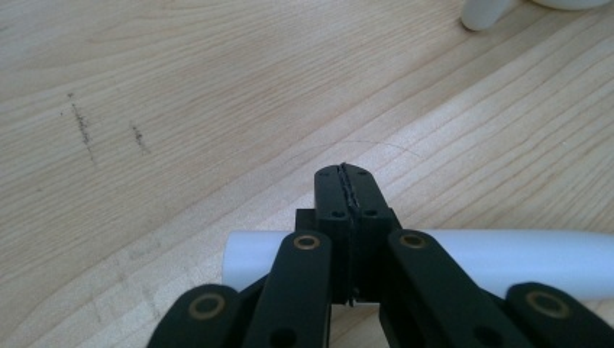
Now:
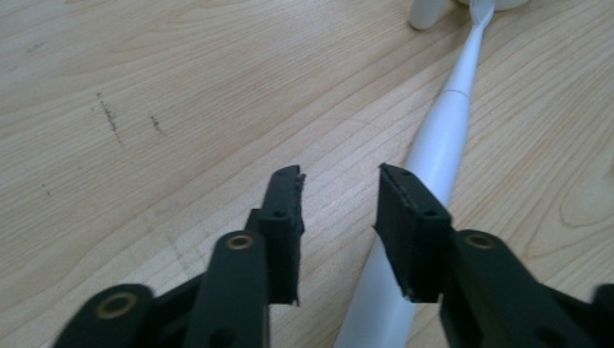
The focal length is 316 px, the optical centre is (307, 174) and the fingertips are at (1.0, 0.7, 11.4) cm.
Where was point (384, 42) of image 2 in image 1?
[428, 45]
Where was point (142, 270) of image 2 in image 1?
[109, 332]
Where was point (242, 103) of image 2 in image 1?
[248, 115]
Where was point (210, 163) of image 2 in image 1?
[204, 192]
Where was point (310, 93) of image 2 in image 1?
[334, 106]
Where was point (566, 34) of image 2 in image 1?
out of view
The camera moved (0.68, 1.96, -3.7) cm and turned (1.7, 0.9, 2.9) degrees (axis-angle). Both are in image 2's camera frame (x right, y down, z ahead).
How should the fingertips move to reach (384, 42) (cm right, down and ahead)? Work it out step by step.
Same point in image 1: (428, 45)
Lens distortion: small
With the camera's turn undone = (428, 45) rotated by (-1.7, -0.9, -2.9) degrees = (415, 51)
Disparity in x = 415 - 384 = 31 px
Pixels from centre = 415 - 307 = 108 px
Depth = (focal length · move right - pixels from centre · move ahead) / disparity = (316 · 0.68 - 108 · (-3.7)) / 31 = (214.88 - (-399.6)) / 31 = 614.48 / 31 = 19.8 cm
Right of the camera = (x - centre x) · depth / focal length = (384 - 307) · 19.8 / 316 = 4.8 cm
Down from the camera = (y - centre y) · depth / focal length = (42 - 174) · 19.8 / 316 = -8.3 cm
Offset = (right, down, depth) - fingertips = (4.8, -8.3, 19.8) - (1.0, 0.7, 11.4) = (3.8, -9.0, 8.4) cm
If I closed now, would that point be between the fingertips? no
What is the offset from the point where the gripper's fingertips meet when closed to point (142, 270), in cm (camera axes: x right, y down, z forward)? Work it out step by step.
Same point in image 1: (109, 332)
Lens distortion: small
With the camera's turn undone = (109, 332) rotated by (-1.7, -0.9, -2.9) degrees = (107, 356)
Disparity in y = 356 - 270 = 86 px
Pixels from centre = 356 - 174 = 182 px
Depth = (focal length · move down - pixels from centre · move ahead) / disparity = (316 · 1.96 - 182 · (-3.7)) / 86 = (619.36 - (-673.4)) / 86 = 1292.76 / 86 = 15.0 cm
Right of the camera = (x - centre x) · depth / focal length = (142 - 307) · 15.0 / 316 = -7.8 cm
Down from the camera = (y - centre y) · depth / focal length = (270 - 174) · 15.0 / 316 = 4.6 cm
Offset = (right, down, depth) - fingertips = (-7.8, 4.6, 15.0) - (1.0, 0.7, 11.4) = (-8.8, 3.9, 3.6) cm
If I closed now, would that point be between the fingertips? no
